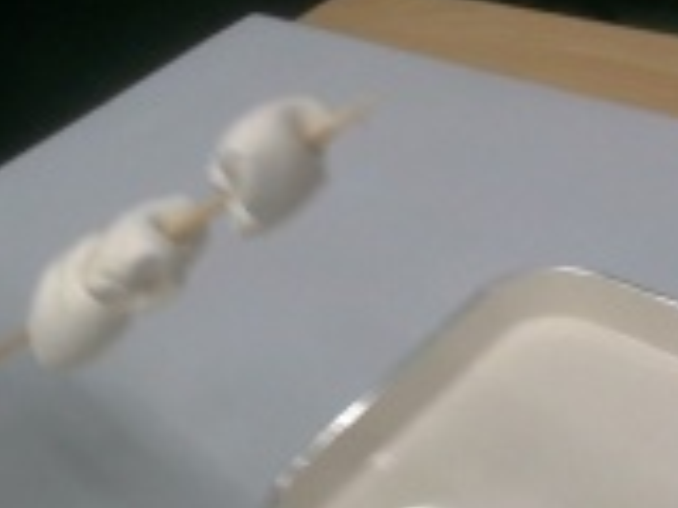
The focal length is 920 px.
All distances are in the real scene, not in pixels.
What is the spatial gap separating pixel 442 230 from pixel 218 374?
11.4 cm

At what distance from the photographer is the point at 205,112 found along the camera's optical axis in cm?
53.2

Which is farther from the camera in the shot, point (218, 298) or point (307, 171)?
point (218, 298)

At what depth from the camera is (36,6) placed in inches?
37.20

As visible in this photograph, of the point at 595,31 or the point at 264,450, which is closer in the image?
the point at 264,450

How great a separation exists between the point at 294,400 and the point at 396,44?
31.6cm

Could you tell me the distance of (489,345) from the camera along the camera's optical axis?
33.0 centimetres

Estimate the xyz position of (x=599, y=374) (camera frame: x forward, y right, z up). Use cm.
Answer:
(31.1, 8.6, -4.0)

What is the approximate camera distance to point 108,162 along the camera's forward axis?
0.511 m

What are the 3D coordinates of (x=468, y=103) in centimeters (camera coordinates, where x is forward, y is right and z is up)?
(47.2, 6.4, 7.6)

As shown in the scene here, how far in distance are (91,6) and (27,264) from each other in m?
0.620

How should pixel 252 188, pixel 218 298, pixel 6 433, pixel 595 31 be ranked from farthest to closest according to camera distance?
pixel 595 31, pixel 218 298, pixel 6 433, pixel 252 188

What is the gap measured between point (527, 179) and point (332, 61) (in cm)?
18.1

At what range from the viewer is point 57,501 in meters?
0.321

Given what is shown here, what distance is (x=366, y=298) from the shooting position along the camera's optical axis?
1.216 feet

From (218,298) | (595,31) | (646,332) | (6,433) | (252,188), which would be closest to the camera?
(252,188)

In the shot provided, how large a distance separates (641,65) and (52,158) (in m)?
0.332

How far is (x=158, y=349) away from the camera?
0.375m

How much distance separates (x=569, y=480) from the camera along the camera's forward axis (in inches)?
11.08

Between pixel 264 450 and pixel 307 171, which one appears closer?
pixel 307 171

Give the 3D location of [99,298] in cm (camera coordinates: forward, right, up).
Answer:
(17.4, -4.6, -0.9)

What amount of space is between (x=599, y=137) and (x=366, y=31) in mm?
234

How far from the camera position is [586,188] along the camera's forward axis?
0.396 m
